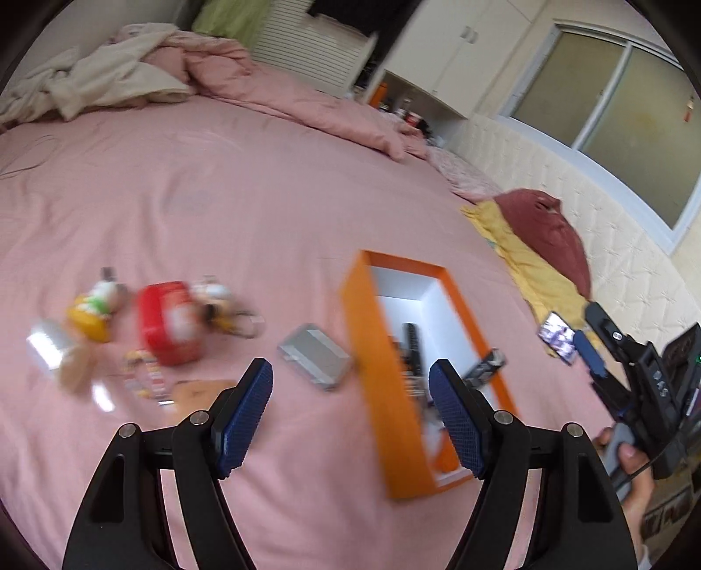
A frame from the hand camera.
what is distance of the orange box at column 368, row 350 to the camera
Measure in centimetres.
I'd estimate 24.5 centimetres.

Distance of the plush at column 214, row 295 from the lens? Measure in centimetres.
Depth: 20.6 centimetres.

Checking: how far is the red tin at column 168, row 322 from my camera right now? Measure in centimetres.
Its depth is about 15.2 centimetres.

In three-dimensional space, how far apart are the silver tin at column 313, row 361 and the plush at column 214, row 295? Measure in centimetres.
About 10.0 centimetres, straight-line.

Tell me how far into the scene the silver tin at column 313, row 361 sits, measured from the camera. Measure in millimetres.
The depth is 219 millimetres.

